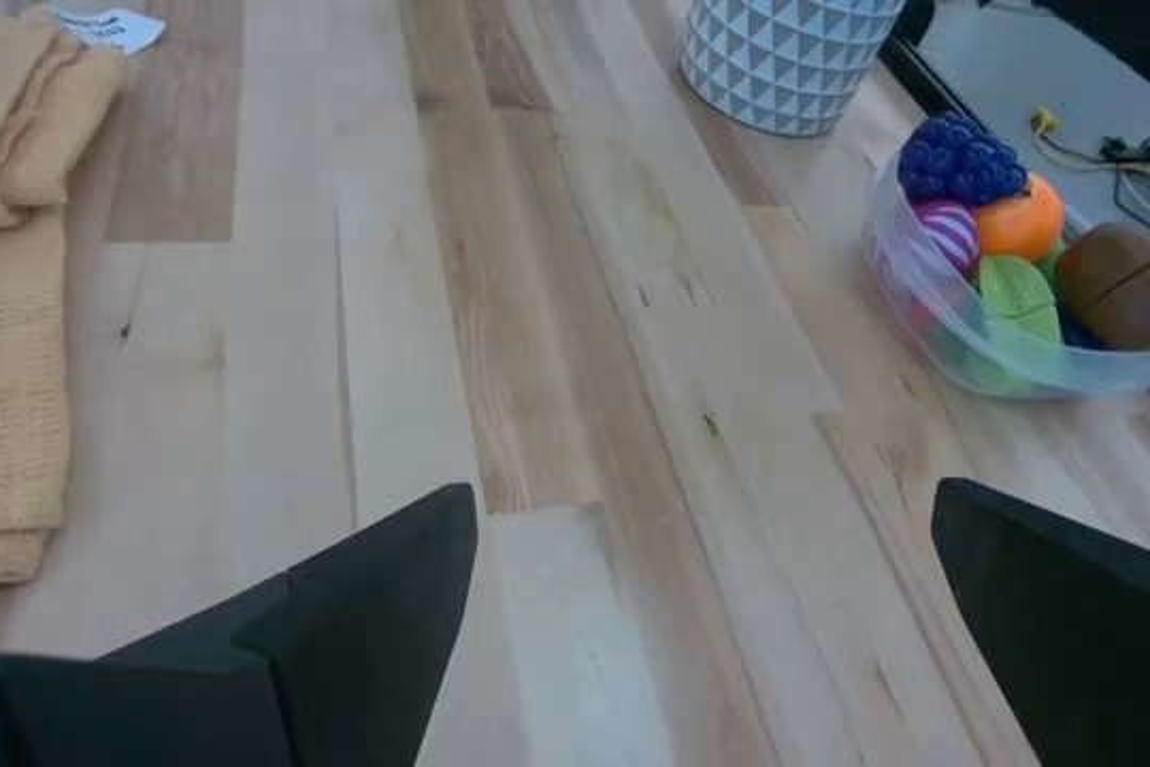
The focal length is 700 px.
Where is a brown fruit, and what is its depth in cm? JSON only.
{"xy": [1134, 297], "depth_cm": 33.1}
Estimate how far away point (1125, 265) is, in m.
0.334
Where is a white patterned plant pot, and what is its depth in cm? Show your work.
Position in the image: (778, 56)
Edges: (682, 68), (865, 68)
Span in the image = 865 − 682 = 183 px
Actual span ≈ 12.1 cm
Distance from the camera = focal length × actual span / span in the image = 700 × 12.1 / 183 = 46.3 cm
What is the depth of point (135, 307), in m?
0.266
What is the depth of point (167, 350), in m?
0.258
